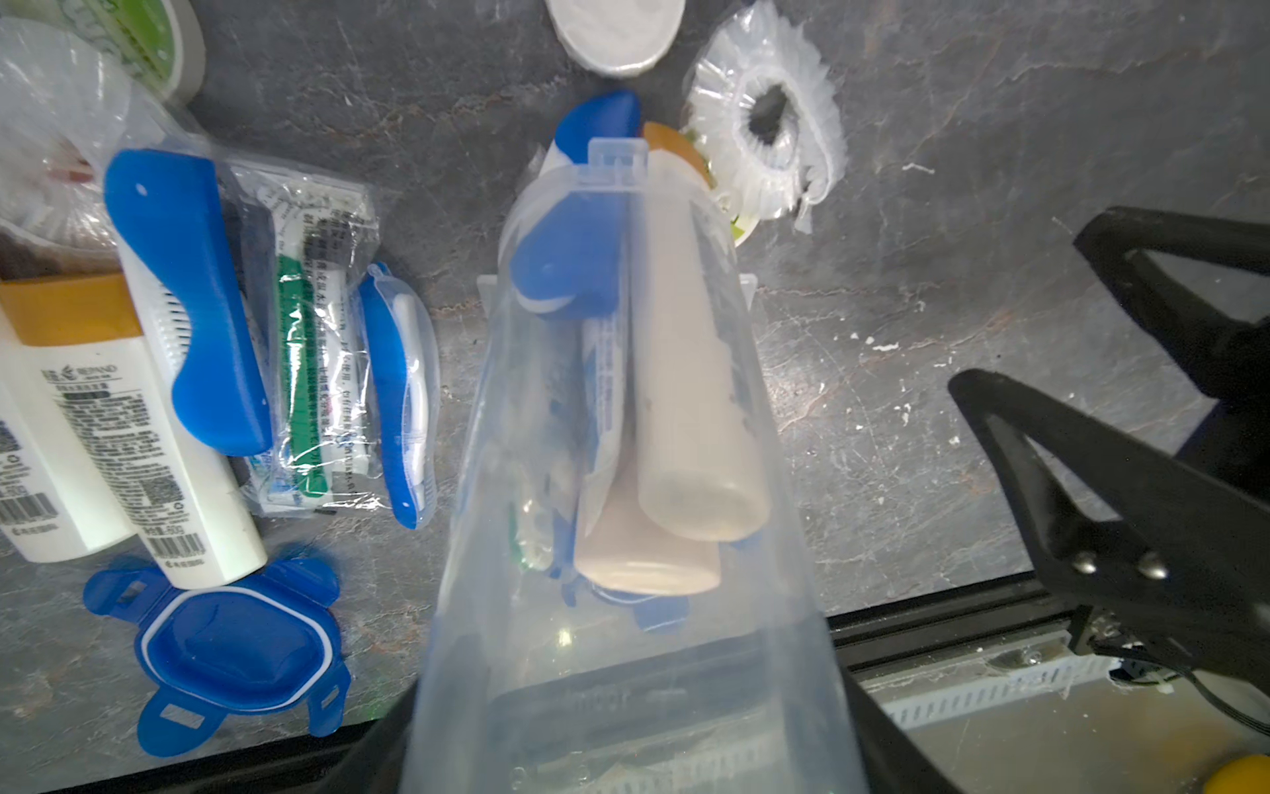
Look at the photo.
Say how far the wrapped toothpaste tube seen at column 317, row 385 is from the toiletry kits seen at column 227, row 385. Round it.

3 centimetres

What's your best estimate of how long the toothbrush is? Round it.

10 centimetres

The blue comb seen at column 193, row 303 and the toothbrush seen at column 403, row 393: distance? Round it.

7 centimetres

